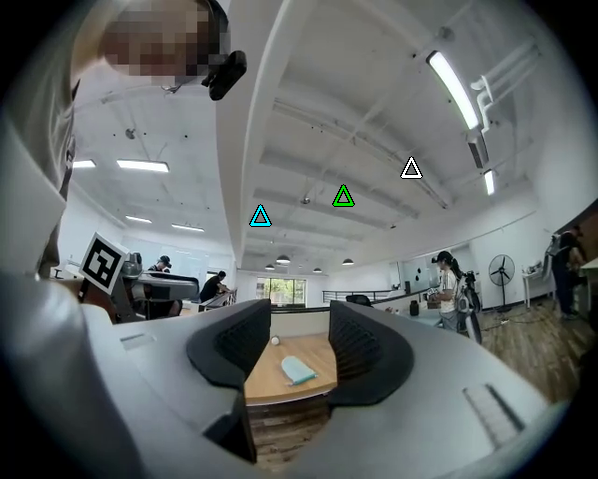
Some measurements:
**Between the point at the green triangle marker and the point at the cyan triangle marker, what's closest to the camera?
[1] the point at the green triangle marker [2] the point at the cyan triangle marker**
1

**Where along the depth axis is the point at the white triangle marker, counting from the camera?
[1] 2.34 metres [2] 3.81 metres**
1

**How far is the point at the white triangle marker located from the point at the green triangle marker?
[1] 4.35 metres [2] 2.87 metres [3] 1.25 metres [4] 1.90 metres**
4

